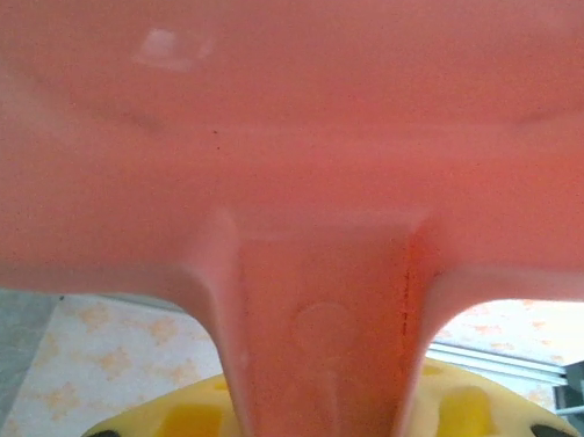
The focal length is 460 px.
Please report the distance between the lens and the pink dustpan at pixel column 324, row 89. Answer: Approximately 7 cm
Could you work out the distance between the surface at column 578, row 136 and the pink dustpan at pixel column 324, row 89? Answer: Approximately 4 cm
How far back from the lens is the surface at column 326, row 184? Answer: Approximately 7 cm
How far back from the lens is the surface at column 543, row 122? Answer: Approximately 7 cm
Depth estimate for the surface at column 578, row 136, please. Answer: Approximately 7 cm
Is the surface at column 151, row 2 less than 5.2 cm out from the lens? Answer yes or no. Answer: No
